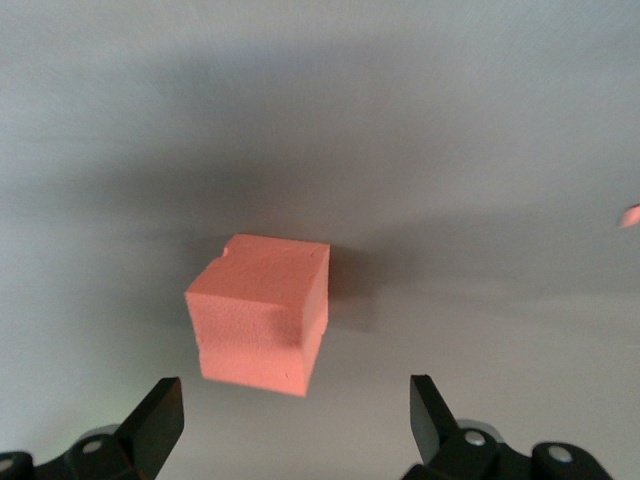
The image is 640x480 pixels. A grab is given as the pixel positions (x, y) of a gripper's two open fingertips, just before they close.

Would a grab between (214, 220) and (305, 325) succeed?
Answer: No

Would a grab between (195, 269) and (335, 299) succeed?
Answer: Yes

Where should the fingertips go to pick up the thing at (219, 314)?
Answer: [[200, 263], [329, 349]]

